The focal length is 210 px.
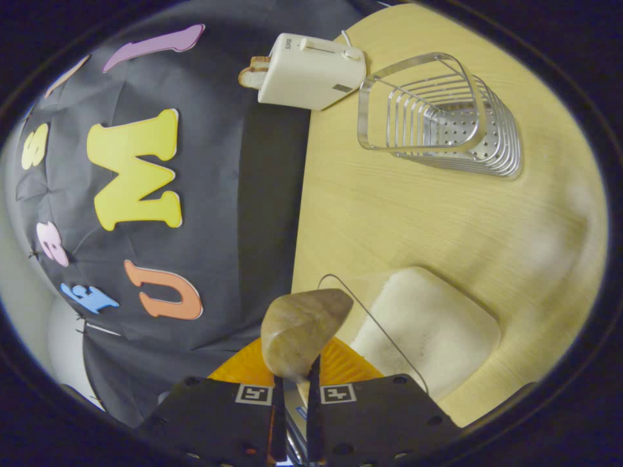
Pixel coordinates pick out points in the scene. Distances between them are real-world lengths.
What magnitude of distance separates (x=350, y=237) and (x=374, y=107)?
0.27 m

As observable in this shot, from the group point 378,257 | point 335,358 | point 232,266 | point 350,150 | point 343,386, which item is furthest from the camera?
point 232,266

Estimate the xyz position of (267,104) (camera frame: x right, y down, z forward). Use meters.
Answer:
(-0.098, -0.371, 0.434)

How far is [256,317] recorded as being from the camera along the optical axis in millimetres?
796

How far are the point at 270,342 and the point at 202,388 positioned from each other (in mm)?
38

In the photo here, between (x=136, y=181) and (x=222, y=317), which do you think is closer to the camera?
(x=136, y=181)

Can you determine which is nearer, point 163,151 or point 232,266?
point 163,151

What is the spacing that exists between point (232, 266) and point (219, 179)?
12.08 inches

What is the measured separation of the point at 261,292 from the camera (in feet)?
2.41

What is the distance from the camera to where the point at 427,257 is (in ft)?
0.76

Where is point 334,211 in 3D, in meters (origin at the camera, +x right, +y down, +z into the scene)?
(0.048, -0.053, 0.440)

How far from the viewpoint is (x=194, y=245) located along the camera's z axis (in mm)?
553

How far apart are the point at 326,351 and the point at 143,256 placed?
2.191 feet

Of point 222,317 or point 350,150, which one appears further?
point 222,317

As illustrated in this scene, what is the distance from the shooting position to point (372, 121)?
306 millimetres

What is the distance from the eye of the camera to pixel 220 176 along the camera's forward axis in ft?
1.59

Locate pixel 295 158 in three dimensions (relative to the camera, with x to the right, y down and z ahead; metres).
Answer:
(-0.038, -0.231, 0.546)

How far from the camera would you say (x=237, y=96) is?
15.47 inches

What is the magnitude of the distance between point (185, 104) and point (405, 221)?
1.753ft

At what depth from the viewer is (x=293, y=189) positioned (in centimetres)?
58.6

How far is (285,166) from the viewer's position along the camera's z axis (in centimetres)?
54.4

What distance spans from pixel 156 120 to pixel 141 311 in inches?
30.40

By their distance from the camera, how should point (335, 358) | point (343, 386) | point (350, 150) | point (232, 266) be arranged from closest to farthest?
point (343, 386), point (335, 358), point (350, 150), point (232, 266)
